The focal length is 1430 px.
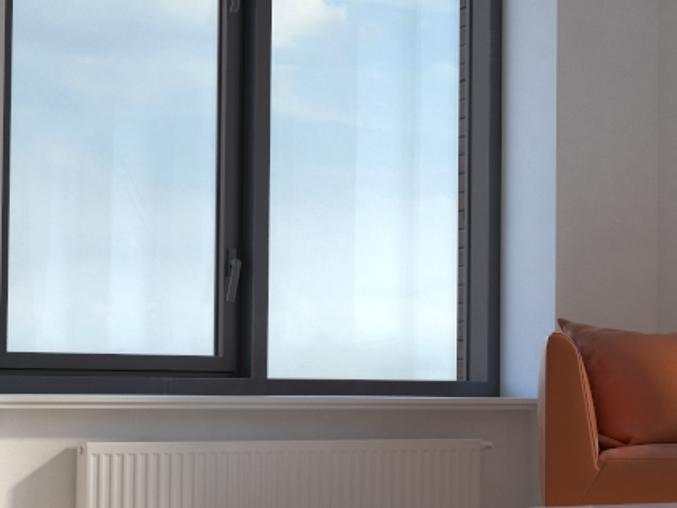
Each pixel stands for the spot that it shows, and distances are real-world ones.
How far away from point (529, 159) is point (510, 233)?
0.28 meters

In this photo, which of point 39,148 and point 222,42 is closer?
point 39,148

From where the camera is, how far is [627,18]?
17.2 feet

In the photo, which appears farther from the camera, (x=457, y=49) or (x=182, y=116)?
(x=457, y=49)

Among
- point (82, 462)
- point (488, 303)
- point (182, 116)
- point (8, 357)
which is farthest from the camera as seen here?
point (488, 303)

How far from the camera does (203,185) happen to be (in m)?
4.92

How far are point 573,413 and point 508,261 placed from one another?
1423 mm

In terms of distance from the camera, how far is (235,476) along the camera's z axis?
14.5 feet

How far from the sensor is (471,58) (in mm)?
5463

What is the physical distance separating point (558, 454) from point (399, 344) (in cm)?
140

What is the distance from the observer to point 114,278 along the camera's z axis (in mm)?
4746

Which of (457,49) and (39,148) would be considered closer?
(39,148)

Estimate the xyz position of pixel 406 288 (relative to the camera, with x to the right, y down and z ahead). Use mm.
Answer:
(248, 129, 5259)

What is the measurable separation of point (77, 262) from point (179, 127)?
0.59 meters

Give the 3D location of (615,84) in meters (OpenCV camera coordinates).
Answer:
(0.99, -0.61, 5.18)

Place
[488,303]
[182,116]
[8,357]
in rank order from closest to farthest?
[8,357] → [182,116] → [488,303]

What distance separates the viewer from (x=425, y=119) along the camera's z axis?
17.6 feet

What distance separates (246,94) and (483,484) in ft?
5.22

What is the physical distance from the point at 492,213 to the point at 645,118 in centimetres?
64

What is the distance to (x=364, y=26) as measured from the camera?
17.3 feet

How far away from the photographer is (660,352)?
169 inches

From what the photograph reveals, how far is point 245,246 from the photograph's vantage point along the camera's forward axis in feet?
16.1

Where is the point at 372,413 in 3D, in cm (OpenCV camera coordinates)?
(11, 54, 480)
